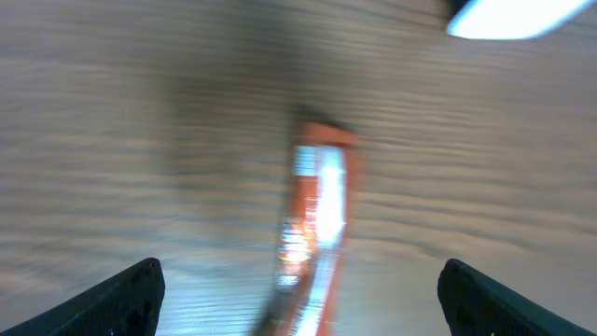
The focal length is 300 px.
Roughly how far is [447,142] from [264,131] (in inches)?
5.93

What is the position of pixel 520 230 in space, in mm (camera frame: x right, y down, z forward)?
(190, 53, 259)

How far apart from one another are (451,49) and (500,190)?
12.7 centimetres

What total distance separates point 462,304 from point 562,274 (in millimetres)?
269

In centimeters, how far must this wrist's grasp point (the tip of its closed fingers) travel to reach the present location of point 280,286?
12.7

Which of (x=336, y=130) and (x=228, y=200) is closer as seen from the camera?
(x=228, y=200)

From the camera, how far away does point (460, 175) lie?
0.25 metres

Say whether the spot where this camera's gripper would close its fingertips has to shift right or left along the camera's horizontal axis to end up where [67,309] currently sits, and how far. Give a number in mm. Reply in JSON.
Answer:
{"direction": "left", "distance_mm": 48}

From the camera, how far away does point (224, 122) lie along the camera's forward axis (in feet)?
0.69

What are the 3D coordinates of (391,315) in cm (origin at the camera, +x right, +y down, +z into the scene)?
(6.9, 11.2, 22.8)

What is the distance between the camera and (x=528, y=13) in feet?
0.77

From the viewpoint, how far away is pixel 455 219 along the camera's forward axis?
0.807 feet

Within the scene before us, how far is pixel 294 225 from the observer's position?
0.22 m

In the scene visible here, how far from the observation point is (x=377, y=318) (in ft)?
0.74

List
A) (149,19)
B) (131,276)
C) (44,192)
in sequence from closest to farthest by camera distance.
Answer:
(131,276) → (44,192) → (149,19)

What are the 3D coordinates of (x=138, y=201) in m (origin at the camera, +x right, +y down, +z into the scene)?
(-0.106, 0.021, 0.196)

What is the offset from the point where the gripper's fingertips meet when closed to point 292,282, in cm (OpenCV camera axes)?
(-0.5, 4.7, 11.9)

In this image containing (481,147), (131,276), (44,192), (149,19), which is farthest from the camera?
(481,147)

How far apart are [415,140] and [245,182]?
138 mm

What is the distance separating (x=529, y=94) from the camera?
27.2cm

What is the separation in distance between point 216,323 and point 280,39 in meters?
0.20

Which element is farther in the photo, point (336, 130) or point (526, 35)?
point (526, 35)

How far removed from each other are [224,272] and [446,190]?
0.18 meters

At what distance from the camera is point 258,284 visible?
0.686ft

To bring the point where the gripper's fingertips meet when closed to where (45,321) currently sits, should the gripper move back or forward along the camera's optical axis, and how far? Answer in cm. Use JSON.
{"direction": "back", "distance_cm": 3.7}

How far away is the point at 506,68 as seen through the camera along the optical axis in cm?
26.8
